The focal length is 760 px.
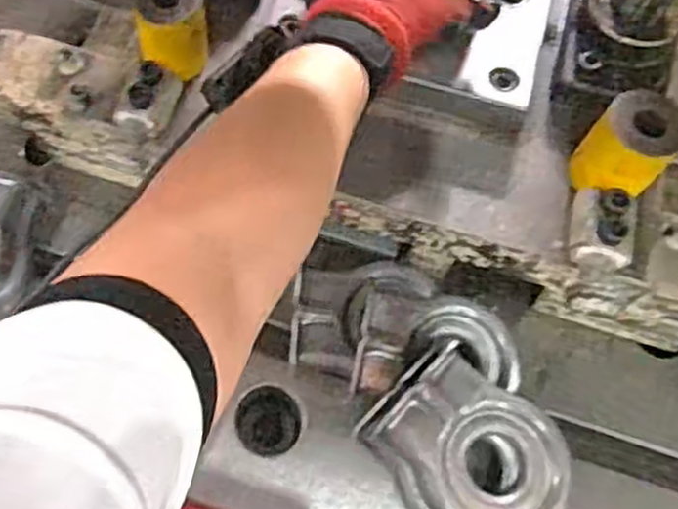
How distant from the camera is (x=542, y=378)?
2.044 feet

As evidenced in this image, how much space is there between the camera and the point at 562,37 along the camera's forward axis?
0.607 meters

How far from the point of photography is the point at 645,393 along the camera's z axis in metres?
0.627

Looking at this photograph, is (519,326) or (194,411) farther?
(519,326)

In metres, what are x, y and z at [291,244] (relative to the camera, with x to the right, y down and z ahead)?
(-0.022, -0.005, 0.342)

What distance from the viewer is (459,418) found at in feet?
1.745

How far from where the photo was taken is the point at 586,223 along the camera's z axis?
1.709 feet

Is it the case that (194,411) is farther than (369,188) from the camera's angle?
No

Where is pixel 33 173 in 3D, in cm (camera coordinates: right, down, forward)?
(-26.8, -7.1, 63.6)

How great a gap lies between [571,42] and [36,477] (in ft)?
1.671

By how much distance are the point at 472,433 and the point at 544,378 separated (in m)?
0.114

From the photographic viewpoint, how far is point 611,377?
625mm

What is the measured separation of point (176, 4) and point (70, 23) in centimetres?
23.9

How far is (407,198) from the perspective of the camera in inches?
22.13

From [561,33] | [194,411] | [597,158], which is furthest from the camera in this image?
[561,33]

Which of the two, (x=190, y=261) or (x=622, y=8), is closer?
(x=190, y=261)

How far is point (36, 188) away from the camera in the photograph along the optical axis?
60.9 cm

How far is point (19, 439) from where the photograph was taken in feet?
0.714

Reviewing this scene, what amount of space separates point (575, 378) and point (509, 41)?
0.860 ft

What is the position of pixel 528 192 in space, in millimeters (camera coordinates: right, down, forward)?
(129, -44, 548)

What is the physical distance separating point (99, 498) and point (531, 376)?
1.487ft

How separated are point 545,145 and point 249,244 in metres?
0.321

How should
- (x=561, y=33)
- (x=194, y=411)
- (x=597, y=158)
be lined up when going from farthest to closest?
(x=561, y=33), (x=597, y=158), (x=194, y=411)
